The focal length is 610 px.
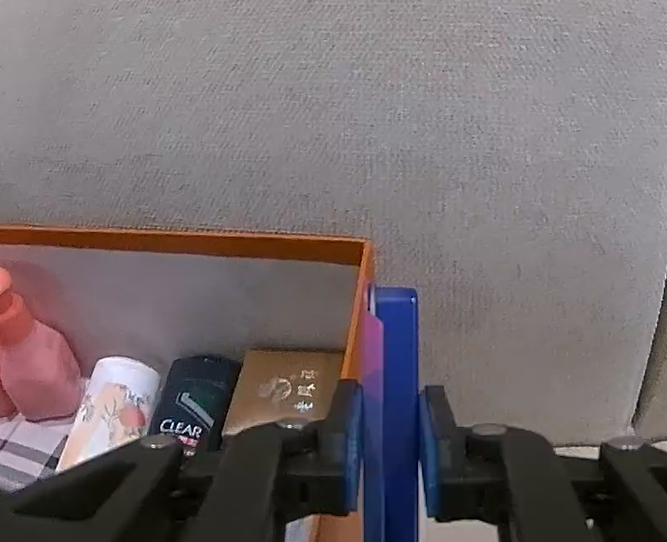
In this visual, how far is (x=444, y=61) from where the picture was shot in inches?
11.42

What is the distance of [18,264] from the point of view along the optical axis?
34.8 centimetres

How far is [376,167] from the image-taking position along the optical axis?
316mm

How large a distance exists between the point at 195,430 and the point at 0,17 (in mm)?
285

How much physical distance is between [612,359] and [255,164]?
0.749 feet

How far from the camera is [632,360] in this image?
32.7 centimetres

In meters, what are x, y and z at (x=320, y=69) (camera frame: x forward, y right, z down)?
(0.306, -0.008, -0.102)

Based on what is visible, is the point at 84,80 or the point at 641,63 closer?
the point at 641,63

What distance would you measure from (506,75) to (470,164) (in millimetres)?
49

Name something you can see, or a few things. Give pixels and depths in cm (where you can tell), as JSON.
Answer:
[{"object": "CLEAR bottle", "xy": [192, 406]}, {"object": "flat tin", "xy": [396, 423], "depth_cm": 12.2}]

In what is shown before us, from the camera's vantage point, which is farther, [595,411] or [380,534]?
[595,411]

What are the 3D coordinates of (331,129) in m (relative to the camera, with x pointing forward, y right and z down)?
(0.315, -0.002, -0.073)

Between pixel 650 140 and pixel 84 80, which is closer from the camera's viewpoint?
pixel 650 140

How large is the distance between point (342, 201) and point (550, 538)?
0.272m

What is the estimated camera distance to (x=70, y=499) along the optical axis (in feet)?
0.237

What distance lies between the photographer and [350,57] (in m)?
0.301

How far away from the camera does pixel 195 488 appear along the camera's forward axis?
0.083m

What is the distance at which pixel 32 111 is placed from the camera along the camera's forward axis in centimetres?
35.4
